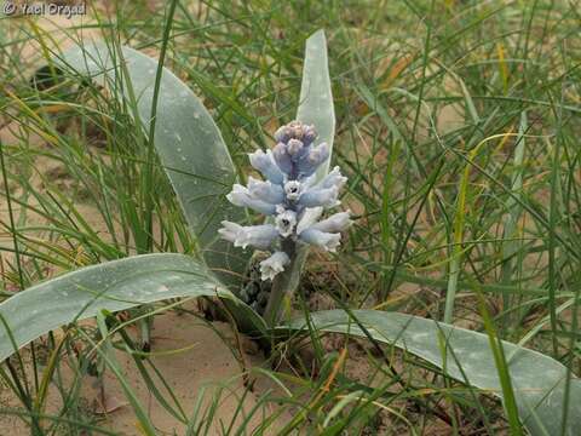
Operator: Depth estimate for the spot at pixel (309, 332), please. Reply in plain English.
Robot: It's about 62.5 cm away.
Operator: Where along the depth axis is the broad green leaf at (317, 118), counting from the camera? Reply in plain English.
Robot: The depth is 69.6 cm.
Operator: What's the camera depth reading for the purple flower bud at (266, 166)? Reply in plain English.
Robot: Its depth is about 61.5 cm.
